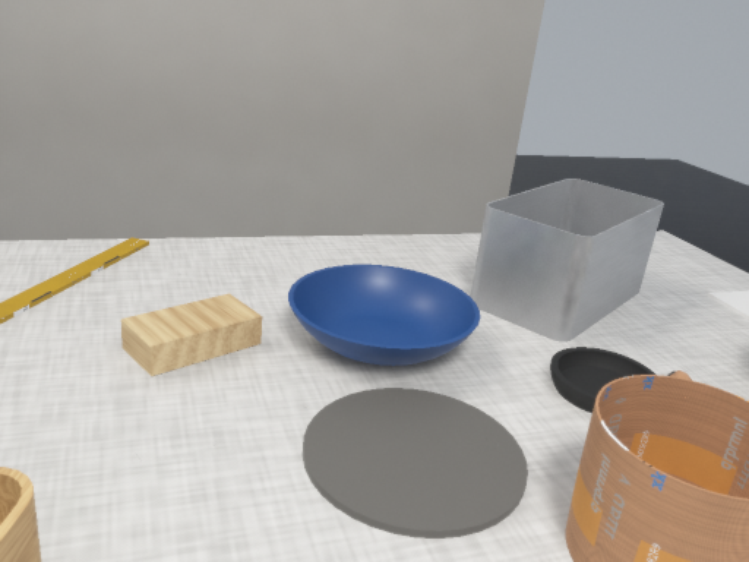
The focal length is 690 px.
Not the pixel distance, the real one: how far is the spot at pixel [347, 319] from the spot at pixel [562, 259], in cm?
14.0 centimetres.

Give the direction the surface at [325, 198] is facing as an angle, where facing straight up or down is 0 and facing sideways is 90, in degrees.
90°.

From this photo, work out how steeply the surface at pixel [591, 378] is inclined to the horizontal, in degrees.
0°.

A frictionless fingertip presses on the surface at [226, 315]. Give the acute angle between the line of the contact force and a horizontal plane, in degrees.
89°.

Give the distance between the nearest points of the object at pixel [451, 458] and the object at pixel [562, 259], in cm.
11.4 centimetres.

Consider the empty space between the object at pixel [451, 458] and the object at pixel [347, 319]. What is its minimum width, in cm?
1.4 centimetres.

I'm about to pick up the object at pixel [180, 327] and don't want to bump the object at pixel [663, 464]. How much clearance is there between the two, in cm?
19.4 centimetres.

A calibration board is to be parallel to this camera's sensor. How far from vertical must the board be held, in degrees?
23°.

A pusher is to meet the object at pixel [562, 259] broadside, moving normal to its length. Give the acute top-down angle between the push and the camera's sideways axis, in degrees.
38°.

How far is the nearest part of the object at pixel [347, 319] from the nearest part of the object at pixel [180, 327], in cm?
1.7 centimetres.

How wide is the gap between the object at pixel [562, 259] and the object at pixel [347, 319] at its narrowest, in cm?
3.5 centimetres.

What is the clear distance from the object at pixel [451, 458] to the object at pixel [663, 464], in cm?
2.1 centimetres.

